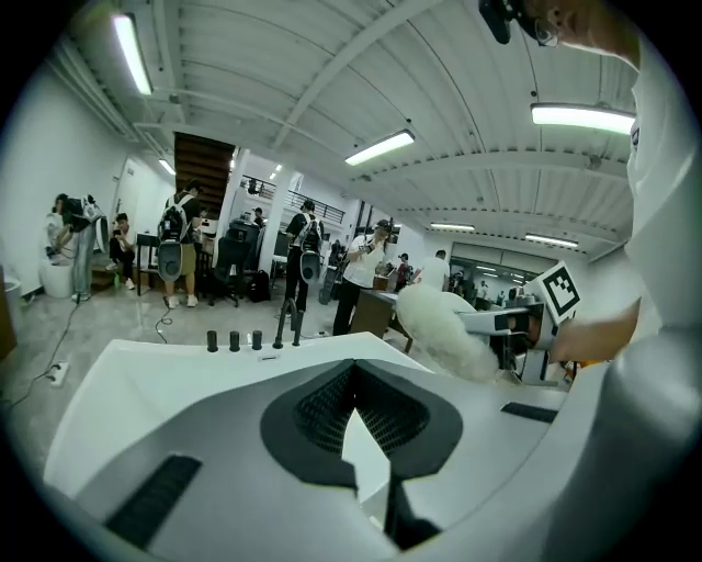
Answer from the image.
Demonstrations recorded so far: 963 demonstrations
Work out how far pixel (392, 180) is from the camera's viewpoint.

3.11 m or so.

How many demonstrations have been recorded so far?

So far, 963 demonstrations have been recorded.

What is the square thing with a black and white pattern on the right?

It is a printed visual marker, like the ones cameras use for tracking.

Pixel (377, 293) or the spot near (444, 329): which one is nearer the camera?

The spot near (444, 329) is the nearer one.

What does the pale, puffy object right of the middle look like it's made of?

It looks like it is made of soft, fluffy fibres.

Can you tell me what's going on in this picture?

A wide fisheye view from a gripper shows a bright white room where several people, some wearing backpacks, stand or sit around, while someone close by on the right reaches in near a fluffy pale object.

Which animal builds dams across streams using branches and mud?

The beaver

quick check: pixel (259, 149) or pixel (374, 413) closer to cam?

The closer one is pixel (374, 413).

